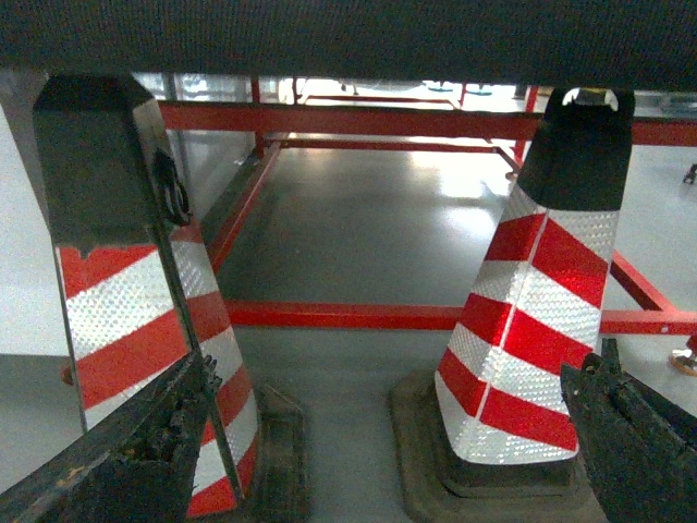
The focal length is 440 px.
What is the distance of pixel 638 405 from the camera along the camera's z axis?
81 mm

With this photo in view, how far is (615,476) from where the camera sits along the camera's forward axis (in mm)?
84

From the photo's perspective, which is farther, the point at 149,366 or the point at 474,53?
the point at 149,366

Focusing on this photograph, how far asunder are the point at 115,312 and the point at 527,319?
0.492 meters

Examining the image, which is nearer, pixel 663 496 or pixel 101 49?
pixel 663 496

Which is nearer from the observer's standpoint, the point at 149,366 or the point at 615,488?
the point at 615,488

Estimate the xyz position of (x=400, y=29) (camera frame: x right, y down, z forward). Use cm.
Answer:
(1.3, -7.5, 13.6)

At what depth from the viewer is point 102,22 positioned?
0.125 metres

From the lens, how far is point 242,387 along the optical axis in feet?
2.166

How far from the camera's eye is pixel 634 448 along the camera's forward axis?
80mm

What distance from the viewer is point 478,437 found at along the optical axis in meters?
0.665

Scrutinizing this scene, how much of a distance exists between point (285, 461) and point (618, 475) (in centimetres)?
72.0

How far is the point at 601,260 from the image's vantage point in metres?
0.551

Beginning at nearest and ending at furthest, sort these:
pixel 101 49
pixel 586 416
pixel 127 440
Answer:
pixel 127 440, pixel 586 416, pixel 101 49

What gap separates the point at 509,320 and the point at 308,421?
0.462 metres

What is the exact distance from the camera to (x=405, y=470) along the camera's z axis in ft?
2.478

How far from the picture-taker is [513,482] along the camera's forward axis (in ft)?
2.318

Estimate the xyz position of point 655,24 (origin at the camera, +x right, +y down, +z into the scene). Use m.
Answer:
(0.092, -0.077, 0.137)

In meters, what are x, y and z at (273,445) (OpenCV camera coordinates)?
(-0.144, 0.295, 0.747)

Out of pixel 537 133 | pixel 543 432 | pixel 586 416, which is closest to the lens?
pixel 586 416

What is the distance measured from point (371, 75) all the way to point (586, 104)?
467 millimetres

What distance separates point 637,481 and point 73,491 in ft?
0.303

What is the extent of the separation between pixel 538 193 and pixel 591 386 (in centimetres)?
48.1
